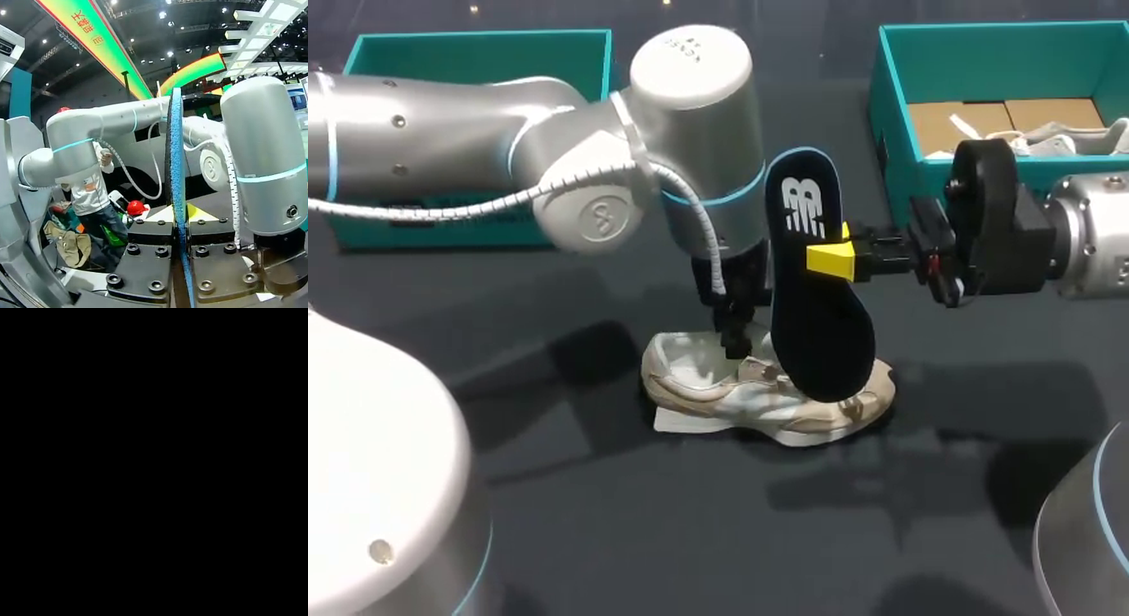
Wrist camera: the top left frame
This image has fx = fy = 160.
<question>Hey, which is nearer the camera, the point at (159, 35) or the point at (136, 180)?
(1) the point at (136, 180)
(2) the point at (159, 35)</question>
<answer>(1) the point at (136, 180)</answer>
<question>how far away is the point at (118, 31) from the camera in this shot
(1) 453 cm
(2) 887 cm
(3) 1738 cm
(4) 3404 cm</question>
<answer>(1) 453 cm</answer>
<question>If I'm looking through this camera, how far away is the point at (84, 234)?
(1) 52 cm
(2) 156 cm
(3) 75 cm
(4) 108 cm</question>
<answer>(2) 156 cm</answer>
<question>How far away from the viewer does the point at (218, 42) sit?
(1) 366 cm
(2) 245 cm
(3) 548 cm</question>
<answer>(3) 548 cm</answer>
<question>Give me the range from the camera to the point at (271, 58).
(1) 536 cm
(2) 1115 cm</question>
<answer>(1) 536 cm</answer>
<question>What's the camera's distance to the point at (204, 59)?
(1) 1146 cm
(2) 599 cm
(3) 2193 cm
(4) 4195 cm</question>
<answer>(2) 599 cm</answer>
